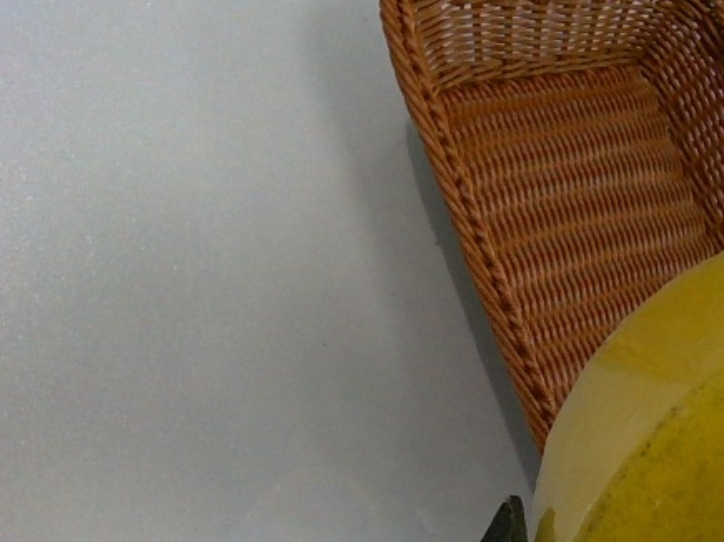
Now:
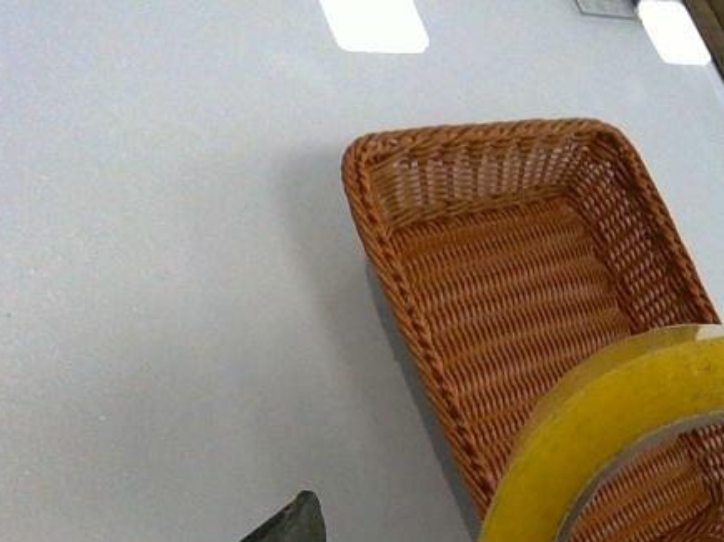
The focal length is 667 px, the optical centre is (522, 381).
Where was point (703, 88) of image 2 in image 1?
out of view
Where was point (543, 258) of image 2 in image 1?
[611, 135]
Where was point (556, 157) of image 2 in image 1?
[634, 12]
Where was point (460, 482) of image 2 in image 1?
[506, 384]
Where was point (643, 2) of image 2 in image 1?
out of view
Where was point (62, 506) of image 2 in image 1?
[59, 389]
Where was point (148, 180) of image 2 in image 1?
[155, 14]
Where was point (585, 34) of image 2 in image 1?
out of view
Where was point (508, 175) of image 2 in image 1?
[576, 31]
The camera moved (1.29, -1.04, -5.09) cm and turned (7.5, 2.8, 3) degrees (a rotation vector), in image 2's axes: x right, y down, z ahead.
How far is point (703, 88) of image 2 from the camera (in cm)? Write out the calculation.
Match in image 1: out of view, so can't triangulate
Depth ≈ 71.5 cm
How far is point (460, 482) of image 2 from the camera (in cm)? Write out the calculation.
Match in image 1: (506, 384)
Lens distortion: small
Corrected for the turn = (506, 384) rotated by (-7.5, -2.8, -3) degrees = (475, 474)
Parallax in x = 475 − 460 = 15 px
Pixels from centre = 475 − 522 = -47 px
Depth = (focal length × move right − pixels from centre × move ahead) / parallax = (667 × 1.29 − (-47) × (-5.09)) / 15 = (860.43 − 239.23) / 15 = 621.2 / 15 = 41.4 cm
